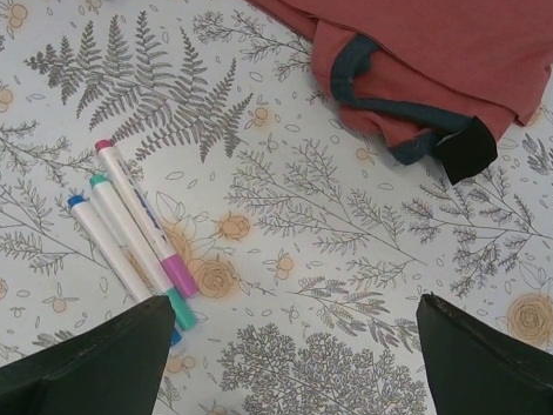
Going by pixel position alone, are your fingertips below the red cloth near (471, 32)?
Yes.
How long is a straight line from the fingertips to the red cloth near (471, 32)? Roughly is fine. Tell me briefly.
Around 268 millimeters to the red cloth.
